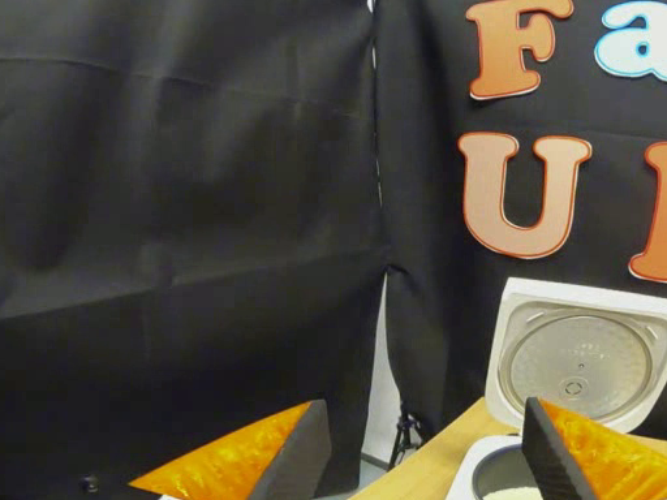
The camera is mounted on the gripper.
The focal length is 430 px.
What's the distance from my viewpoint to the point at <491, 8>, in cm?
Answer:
81.9 cm
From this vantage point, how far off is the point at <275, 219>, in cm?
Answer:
86.8 cm
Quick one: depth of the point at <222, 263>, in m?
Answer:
0.776 m
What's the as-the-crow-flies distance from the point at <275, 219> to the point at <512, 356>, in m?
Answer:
0.571 m
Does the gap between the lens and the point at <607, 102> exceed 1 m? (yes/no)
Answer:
no
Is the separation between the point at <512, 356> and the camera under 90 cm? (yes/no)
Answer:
yes
